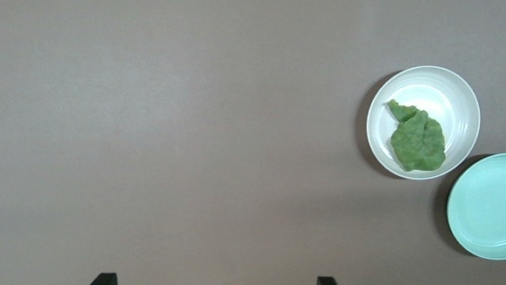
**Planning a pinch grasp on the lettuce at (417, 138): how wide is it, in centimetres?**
9.1 centimetres

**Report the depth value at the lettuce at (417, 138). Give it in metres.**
0.588 metres

